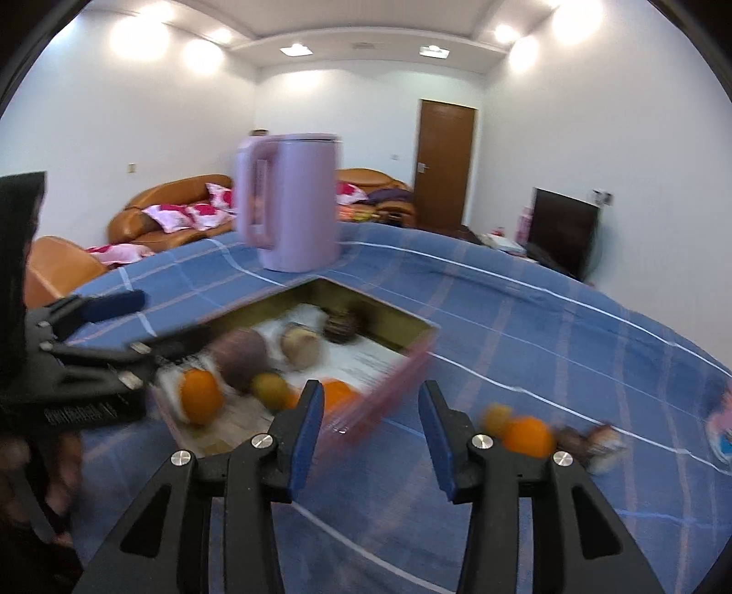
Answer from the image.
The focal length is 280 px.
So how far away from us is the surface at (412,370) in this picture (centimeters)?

About 20.1 cm from the camera.

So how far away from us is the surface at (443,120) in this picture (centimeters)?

About 334.7 cm from the camera.

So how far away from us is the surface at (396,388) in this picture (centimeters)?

About 19.0 cm from the camera.

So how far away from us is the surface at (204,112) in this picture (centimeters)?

About 235.5 cm from the camera.

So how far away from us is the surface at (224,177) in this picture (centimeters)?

About 287.1 cm from the camera.

